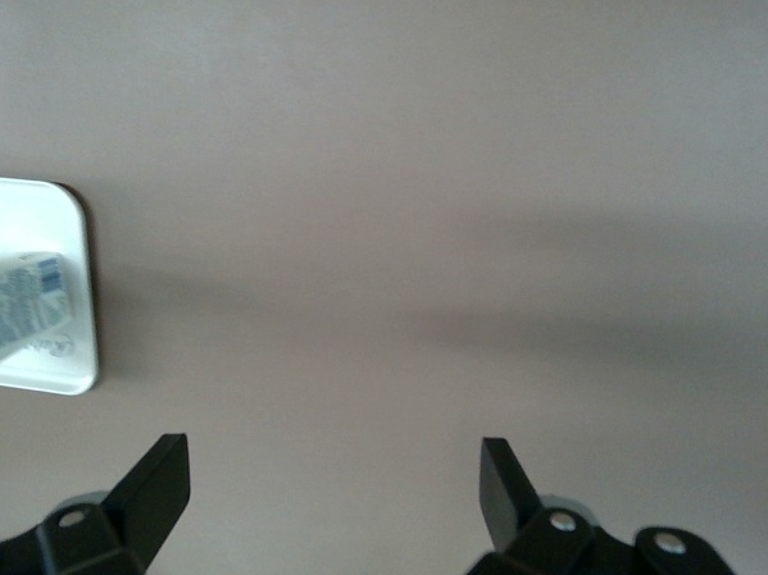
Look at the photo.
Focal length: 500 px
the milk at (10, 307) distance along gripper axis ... 27.7 cm
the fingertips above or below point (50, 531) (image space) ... above
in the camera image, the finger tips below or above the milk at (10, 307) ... below
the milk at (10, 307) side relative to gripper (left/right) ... left
